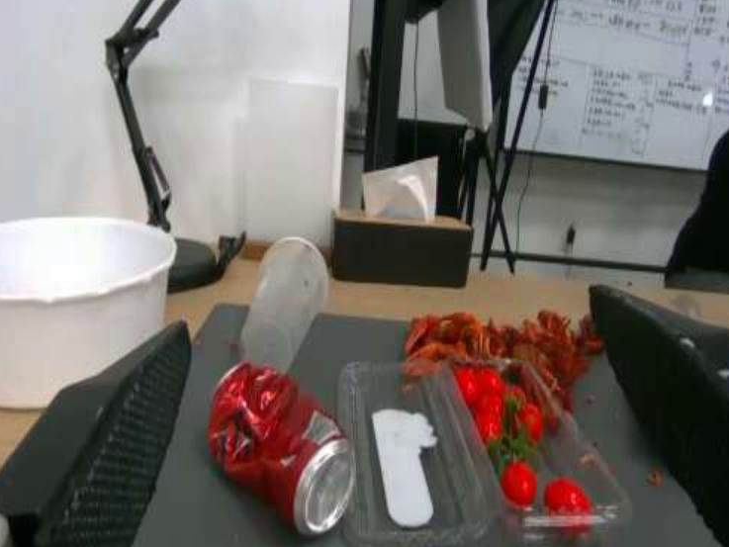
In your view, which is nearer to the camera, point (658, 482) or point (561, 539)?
point (561, 539)

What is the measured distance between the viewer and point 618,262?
2.993 m

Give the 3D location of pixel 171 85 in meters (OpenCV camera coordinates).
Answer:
(-0.342, -0.250, 0.841)

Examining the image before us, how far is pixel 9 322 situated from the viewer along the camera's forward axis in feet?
1.285

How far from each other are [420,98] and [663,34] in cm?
126.2

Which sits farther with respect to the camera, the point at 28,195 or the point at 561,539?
the point at 28,195

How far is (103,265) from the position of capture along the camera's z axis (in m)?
0.589

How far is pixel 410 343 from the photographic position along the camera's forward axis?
571 mm

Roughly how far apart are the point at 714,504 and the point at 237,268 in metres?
0.773

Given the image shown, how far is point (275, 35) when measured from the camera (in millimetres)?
827

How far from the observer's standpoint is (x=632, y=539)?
372mm

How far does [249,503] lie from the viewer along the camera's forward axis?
0.361 meters

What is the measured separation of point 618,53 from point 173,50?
2.467 metres

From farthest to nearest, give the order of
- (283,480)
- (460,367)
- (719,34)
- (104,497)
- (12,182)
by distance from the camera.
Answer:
(719,34) > (12,182) > (460,367) > (283,480) > (104,497)

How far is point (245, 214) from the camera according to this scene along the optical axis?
2.762ft

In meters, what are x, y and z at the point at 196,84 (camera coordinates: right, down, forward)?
(-0.298, -0.250, 0.841)

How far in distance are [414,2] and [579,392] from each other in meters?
0.942

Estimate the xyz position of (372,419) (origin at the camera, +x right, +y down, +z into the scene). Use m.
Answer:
(0.007, 0.106, 0.464)

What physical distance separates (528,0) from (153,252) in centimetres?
125.2

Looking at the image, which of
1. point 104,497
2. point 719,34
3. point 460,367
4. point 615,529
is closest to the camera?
point 104,497

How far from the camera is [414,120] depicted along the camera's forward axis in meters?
2.745

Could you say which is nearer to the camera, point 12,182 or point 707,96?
point 12,182

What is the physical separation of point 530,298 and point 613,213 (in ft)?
8.046
